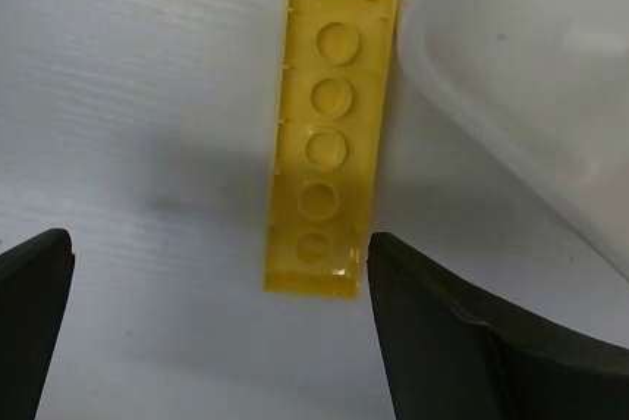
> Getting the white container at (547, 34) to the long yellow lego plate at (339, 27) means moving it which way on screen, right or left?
Left
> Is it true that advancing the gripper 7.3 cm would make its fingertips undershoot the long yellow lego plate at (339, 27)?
No
